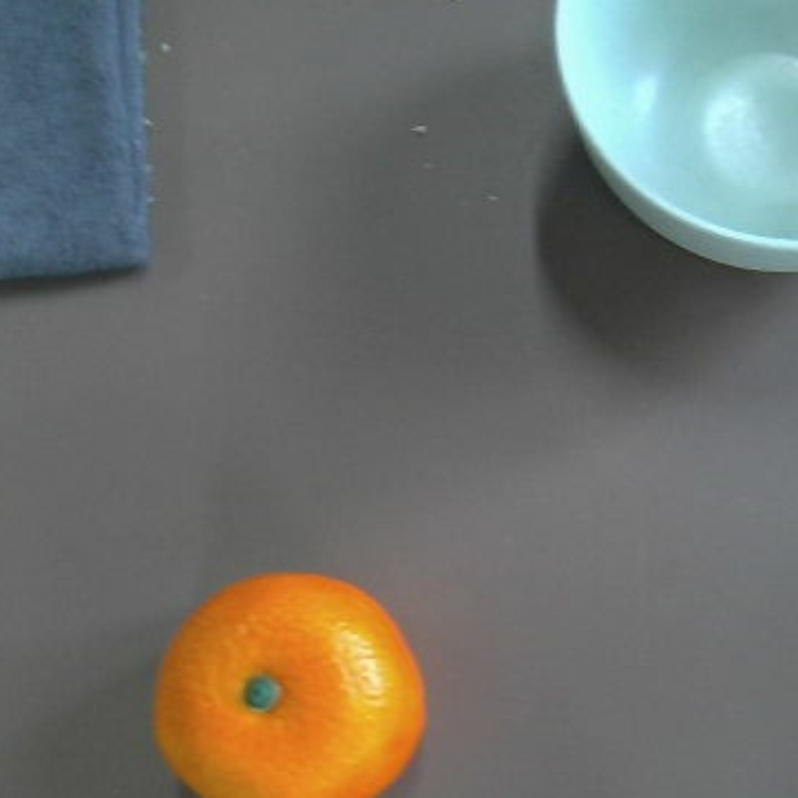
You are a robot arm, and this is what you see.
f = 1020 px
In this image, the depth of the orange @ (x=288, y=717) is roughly 26.2 cm.
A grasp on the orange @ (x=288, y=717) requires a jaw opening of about 6.8 cm.
